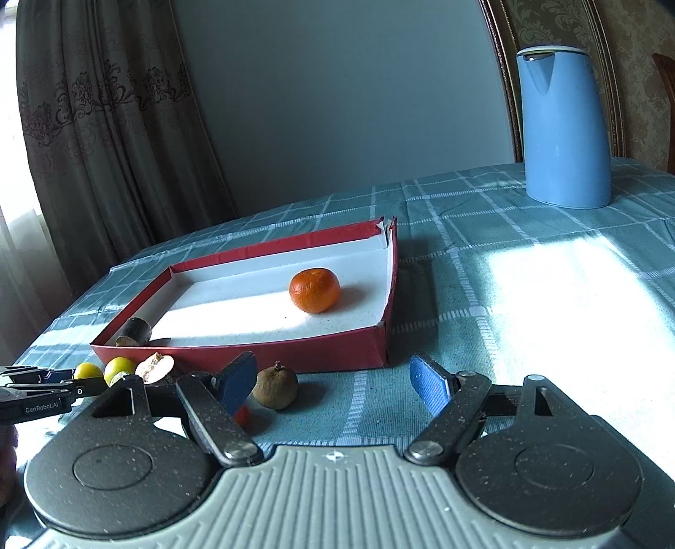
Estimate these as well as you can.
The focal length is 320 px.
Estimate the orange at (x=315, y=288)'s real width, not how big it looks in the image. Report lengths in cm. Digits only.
4.4
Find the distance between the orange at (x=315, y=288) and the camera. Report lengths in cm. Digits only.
26.6
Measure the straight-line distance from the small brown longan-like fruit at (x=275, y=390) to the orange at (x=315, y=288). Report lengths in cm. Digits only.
10.3
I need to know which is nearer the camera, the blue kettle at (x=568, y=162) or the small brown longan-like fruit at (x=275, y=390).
small brown longan-like fruit
